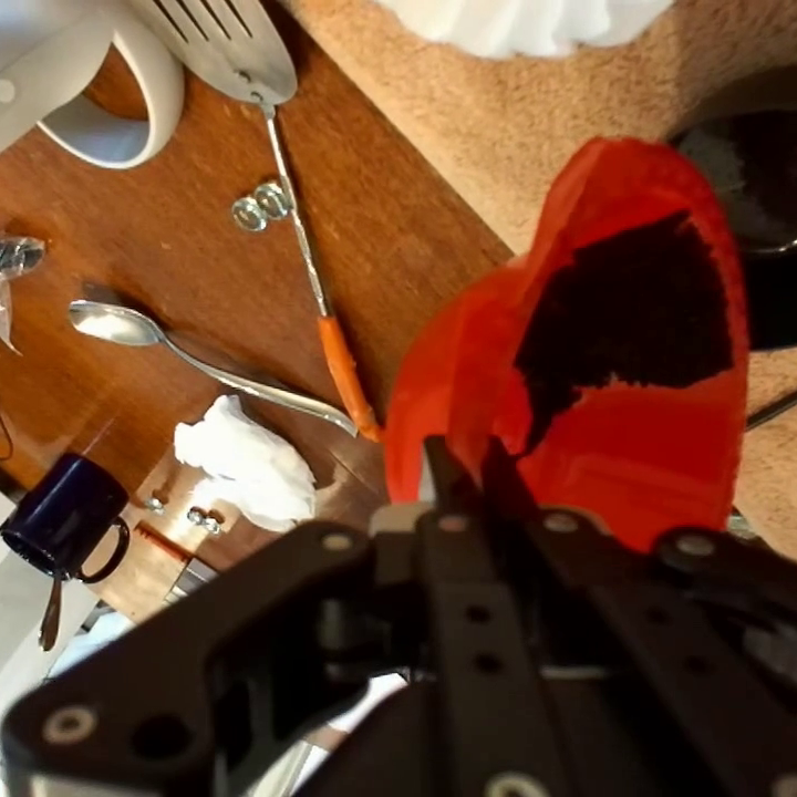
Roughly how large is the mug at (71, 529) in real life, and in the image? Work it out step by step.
True span ≈ 11.1 cm
Endpoints: (42, 571), (111, 475)
Span in pixels = sqrt((111 - 42)^2 + (571 - 475)^2) = 118 px
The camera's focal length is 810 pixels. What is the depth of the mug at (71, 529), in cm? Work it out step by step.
Depth = focal length * true span / span in pixels = 810 * 11.1 / 118 = 76.2 cm
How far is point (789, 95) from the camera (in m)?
0.216
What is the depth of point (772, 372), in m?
0.318
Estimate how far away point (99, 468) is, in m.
0.802
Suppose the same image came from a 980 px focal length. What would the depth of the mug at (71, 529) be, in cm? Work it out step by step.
Depth = focal length * true span / span in pixels = 980 * 11.1 / 118 = 92.2 cm
